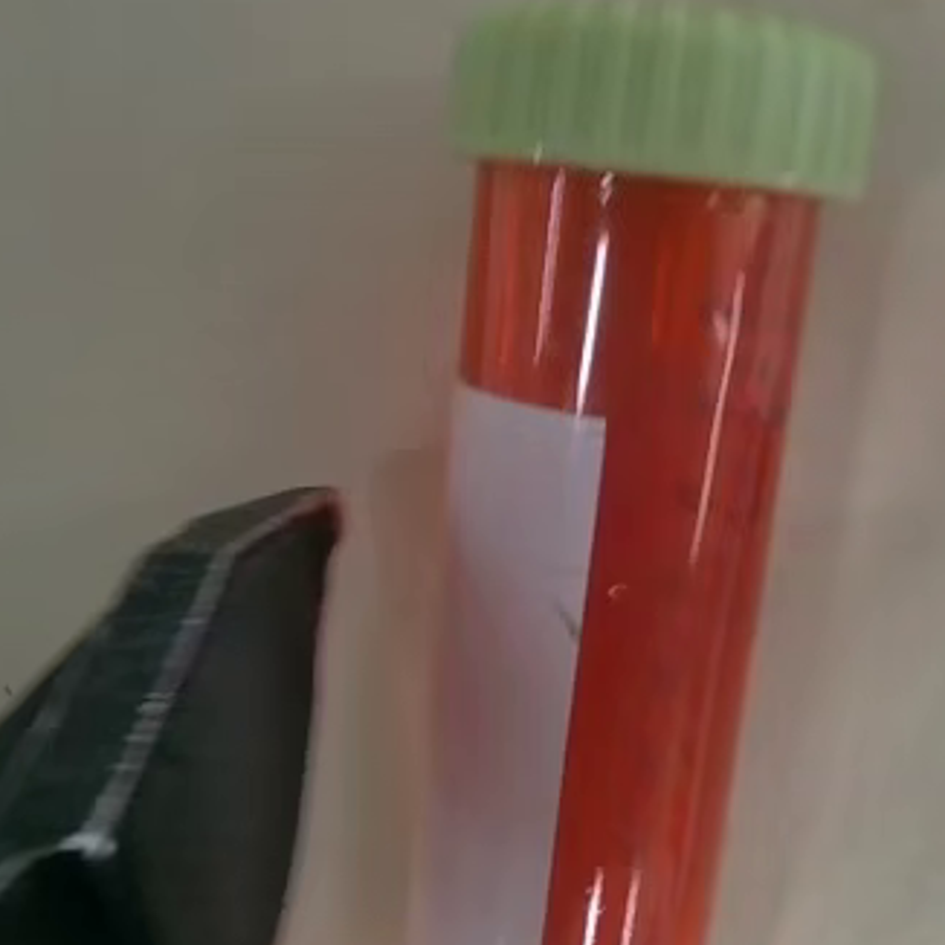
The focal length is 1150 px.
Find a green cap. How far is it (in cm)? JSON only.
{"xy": [647, 85], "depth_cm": 8.7}
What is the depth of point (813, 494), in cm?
11.8
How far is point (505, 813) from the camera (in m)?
0.10
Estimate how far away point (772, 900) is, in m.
0.12
